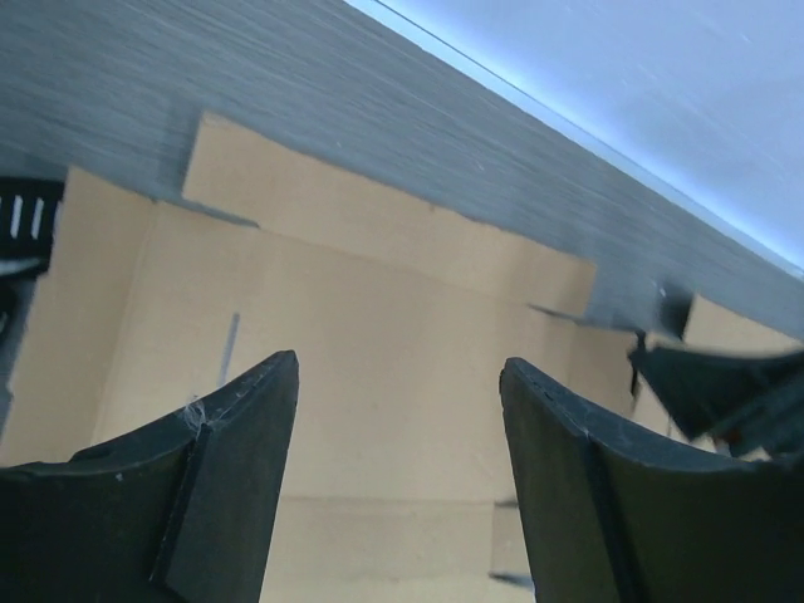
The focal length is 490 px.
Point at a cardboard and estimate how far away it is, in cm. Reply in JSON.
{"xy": [244, 175], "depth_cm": 33.4}
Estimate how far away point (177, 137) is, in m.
0.313
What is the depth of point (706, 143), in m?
0.485
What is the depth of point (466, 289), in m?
0.425
